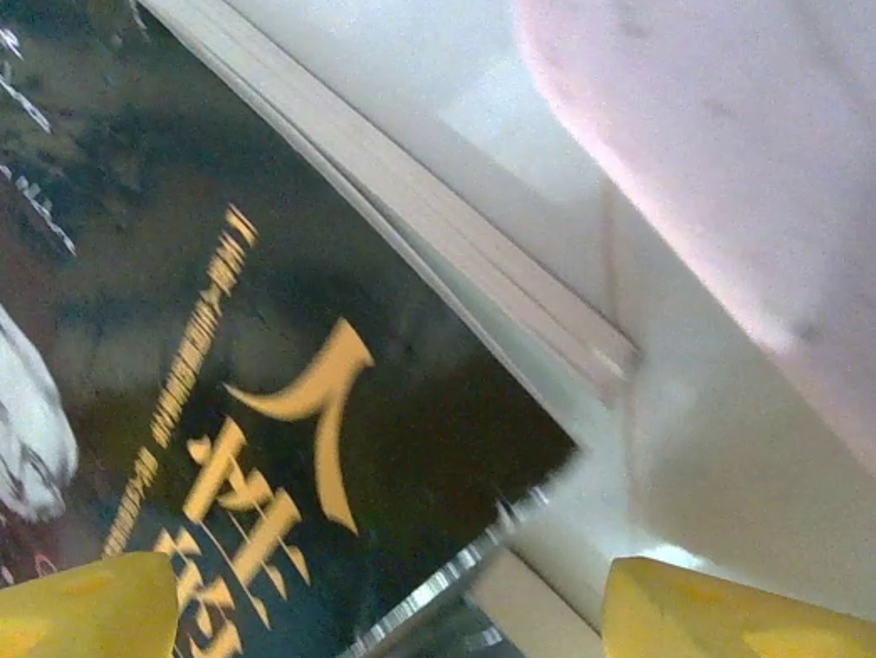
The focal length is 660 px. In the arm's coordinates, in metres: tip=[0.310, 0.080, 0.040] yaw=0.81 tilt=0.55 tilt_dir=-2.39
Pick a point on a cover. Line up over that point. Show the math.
Cover: pixel (180, 358)
Spot straight below the gripper: (408, 565)
Gap right in the picture ≈ -0.048 m
Gap up in the picture ≈ 0.021 m
Picture right, in the arm's axes = (cos(yaw), sin(yaw)) = (cos(0.81), sin(0.81)) = (0.689, 0.724)
Picture up, in the arm's axes = (-sin(yaw), cos(yaw)) = (-0.724, 0.689)
Move = gap right × picture right + gap up × picture up = -0.048 × (0.689, 0.724) + 0.021 × (-0.724, 0.689) = (-0.048, -0.020) m
Goal = tip + move = (0.310, 0.080) + (-0.048, -0.020) = (0.262, 0.060) m
Length of the move = √((-0.048)² + (-0.020)²) = 0.052 m
Lined up before moving (within 0.02 m)? 0.052 ≥ 0.02, so no
